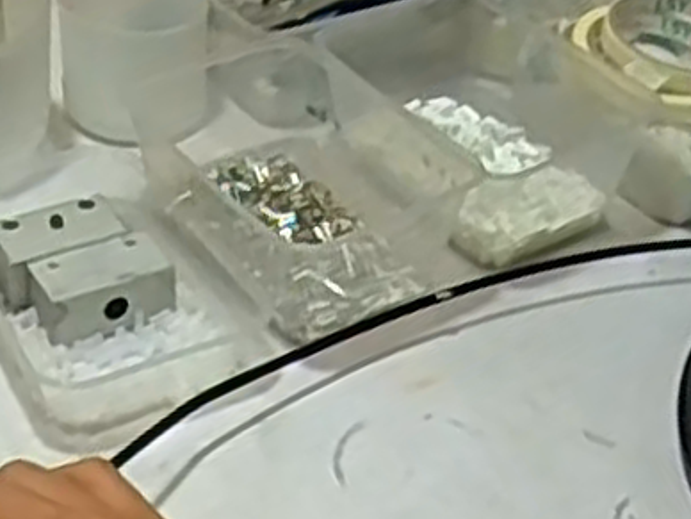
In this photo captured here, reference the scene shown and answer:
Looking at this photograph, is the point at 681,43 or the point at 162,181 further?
the point at 681,43

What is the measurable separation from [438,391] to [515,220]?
0.121 m

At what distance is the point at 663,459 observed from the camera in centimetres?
55.4

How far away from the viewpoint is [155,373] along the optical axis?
56.8 cm

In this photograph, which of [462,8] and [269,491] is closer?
[269,491]

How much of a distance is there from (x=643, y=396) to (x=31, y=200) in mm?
334

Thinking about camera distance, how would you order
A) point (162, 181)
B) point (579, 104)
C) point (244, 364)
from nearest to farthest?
point (244, 364), point (162, 181), point (579, 104)

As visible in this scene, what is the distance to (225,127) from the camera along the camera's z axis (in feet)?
2.470

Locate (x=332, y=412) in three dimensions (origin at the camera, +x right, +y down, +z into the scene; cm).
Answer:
(-0.6, 6.9, 56.5)

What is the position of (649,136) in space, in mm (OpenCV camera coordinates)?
(159, -64, 675)

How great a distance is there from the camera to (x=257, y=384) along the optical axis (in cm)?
57.5

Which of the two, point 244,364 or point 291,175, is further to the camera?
point 291,175

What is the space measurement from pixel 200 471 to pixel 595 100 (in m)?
0.324

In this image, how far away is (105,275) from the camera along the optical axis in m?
0.577

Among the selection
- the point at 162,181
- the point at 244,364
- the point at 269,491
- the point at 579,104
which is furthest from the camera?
the point at 579,104

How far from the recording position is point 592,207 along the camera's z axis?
685mm

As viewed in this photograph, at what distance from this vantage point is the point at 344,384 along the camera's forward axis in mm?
582

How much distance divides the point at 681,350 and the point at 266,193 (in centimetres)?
22.8

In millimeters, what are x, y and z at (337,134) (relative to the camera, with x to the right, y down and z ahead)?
(-5, -71, 719)

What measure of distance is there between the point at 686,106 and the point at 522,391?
8.06 inches

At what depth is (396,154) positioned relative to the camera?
0.685 m

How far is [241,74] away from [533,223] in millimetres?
223

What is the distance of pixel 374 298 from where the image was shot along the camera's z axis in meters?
0.623
